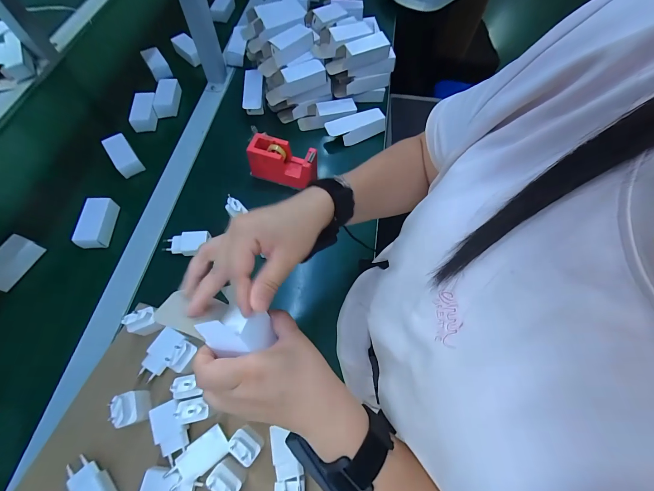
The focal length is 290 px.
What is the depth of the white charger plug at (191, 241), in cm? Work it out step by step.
Endpoints: (165, 240), (210, 238)
True size ≈ 8.1 cm
Apparent size = √((210 - 165)² + (240 - 238)²) = 45 px
Distance = focal length × true size / apparent size = 290 × 8.1 / 45 = 52.2 cm
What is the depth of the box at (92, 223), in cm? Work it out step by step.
Endpoints: (104, 197), (88, 248)
True size ≈ 10.0 cm
Apparent size = √((104 - 88)² + (248 - 197)²) = 53 px
Distance = focal length × true size / apparent size = 290 × 10.0 / 53 = 54.7 cm
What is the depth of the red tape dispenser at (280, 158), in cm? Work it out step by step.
Endpoints: (246, 151), (317, 172)
True size ≈ 14.8 cm
Apparent size = √((317 - 246)² + (172 - 151)²) = 74 px
Distance = focal length × true size / apparent size = 290 × 14.8 / 74 = 58.0 cm
